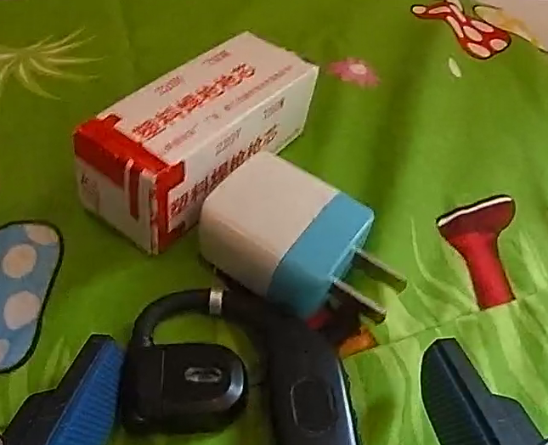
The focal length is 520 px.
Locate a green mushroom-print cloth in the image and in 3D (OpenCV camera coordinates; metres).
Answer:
(535, 297), at (0.084, 0.025, 0.153)

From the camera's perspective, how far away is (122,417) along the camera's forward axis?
111mm

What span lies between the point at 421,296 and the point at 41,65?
16.7 cm

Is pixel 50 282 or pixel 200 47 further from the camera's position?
pixel 200 47

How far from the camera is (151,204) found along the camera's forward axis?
12.7cm

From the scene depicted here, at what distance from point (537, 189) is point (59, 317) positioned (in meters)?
0.173

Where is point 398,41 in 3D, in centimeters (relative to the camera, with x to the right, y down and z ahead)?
(6.0, -8.6, 23.6)

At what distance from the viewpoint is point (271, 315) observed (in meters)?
0.130

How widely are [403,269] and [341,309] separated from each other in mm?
28

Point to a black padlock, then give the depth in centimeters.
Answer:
(183, 382), 11.2 centimeters

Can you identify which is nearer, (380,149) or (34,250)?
(34,250)

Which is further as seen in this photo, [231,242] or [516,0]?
[516,0]

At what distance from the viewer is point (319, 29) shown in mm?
233

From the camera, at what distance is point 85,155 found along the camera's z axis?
0.430 feet

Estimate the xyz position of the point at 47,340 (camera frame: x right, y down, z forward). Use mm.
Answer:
(-57, 30, 122)

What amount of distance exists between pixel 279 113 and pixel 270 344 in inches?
2.83

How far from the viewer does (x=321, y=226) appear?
5.21 inches

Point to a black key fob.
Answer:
(314, 408)

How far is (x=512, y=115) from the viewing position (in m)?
0.215

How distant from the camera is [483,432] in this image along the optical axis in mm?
82
